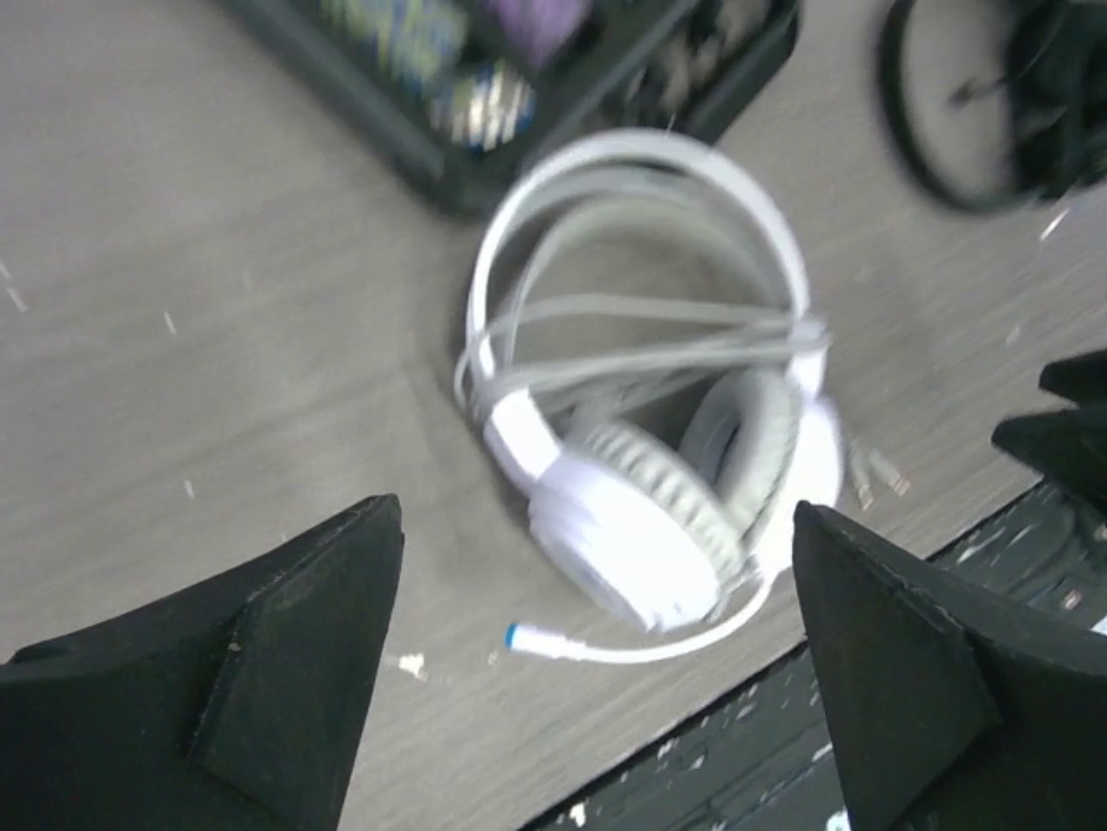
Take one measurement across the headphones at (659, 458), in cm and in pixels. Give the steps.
Physical size: about 26.6 cm
Edge pixels: (596, 134), (697, 648)
Apparent size = sqrt((697 - 596)^2 + (648 - 134)^2) = 524 px
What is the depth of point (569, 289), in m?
0.39
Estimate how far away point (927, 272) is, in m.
0.47
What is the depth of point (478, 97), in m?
0.31
